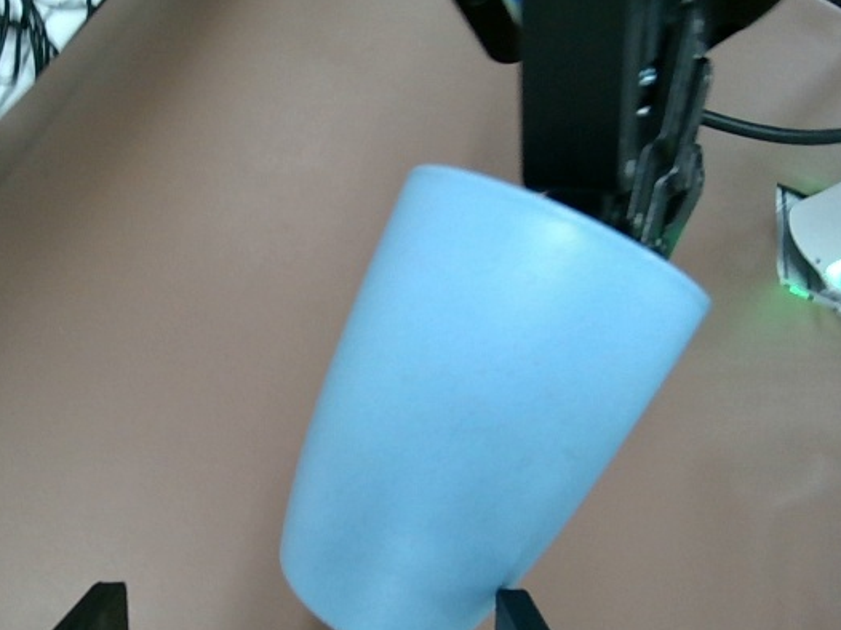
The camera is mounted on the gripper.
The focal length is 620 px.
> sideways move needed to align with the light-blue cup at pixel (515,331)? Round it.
right by 4 cm
